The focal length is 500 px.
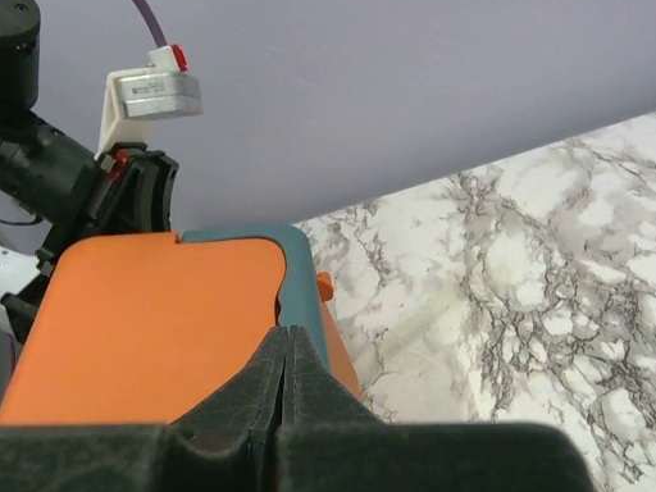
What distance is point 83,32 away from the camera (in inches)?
23.67

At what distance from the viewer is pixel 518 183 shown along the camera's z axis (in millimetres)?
593

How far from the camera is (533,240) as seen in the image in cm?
50.7

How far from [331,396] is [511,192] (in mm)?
543

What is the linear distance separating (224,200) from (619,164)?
1.639ft

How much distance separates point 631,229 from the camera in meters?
0.474

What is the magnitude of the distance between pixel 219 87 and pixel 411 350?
0.415 metres

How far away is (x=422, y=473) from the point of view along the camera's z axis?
0.103ft

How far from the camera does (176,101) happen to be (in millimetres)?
297

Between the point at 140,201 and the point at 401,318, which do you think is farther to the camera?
the point at 401,318

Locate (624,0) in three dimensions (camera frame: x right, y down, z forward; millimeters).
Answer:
(346, -286, 610)

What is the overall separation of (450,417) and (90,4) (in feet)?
1.935

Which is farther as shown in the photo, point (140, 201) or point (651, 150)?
point (651, 150)

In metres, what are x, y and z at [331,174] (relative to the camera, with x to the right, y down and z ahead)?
(0.004, -0.099, 0.715)

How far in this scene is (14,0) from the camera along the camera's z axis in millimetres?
285

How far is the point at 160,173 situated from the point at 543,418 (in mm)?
317

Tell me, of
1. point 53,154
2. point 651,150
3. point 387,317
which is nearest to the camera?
point 53,154

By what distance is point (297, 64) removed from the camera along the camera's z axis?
63.4 cm

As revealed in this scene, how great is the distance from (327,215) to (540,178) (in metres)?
0.265

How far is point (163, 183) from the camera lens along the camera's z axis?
0.345m

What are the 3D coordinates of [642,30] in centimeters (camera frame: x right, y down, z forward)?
(37.9, -26.0, 62.9)

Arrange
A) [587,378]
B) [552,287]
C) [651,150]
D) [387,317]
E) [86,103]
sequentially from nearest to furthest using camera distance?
[587,378] → [552,287] → [387,317] → [651,150] → [86,103]

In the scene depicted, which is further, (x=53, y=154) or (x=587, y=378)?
(x=587, y=378)
